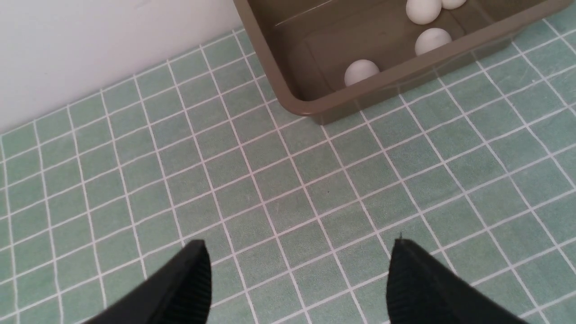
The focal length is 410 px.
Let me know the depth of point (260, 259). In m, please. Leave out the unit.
0.417

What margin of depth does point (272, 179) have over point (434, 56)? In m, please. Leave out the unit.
0.079

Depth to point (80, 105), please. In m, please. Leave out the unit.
0.536

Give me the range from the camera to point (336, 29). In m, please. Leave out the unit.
0.514

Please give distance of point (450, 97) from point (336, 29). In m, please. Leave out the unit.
0.165

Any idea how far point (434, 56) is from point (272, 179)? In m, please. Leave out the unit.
0.206

